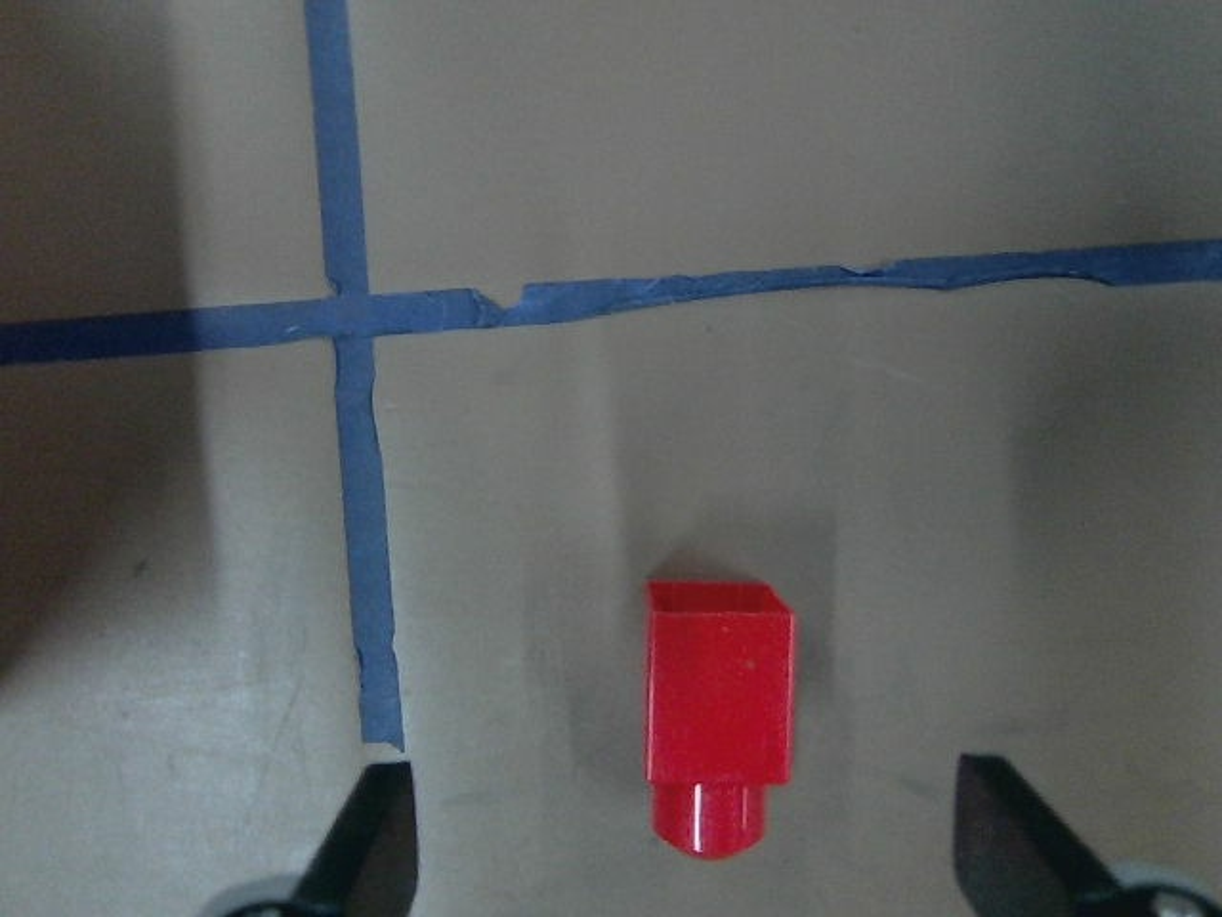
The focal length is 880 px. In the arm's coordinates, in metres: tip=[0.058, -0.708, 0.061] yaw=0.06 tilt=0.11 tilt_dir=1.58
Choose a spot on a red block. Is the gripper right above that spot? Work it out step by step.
Red block: at (718, 669)
Spot straight below the gripper: (672, 740)
Gap right in the image ≈ 0.010 m
Gap up in the image ≈ 0.015 m
Image right, in the arm's axes = (cos(yaw), sin(yaw)) = (cos(0.06), sin(0.06)) = (0.998, 0.060)
Image up, in the arm's axes = (-sin(yaw), cos(yaw)) = (-0.060, 0.998)
Move = gap right × image right + gap up × image up = 0.010 × (0.998, 0.060) + 0.015 × (-0.060, 0.998) = (0.009, 0.016) m
New position = tip + move = (0.058, -0.708) + (0.009, 0.016) = (0.067, -0.692) m
Distance to move = √(0.009² + 0.016²) = 0.018 m
Lined up (within 0.02 m)? 0.018 < 0.02, so yes
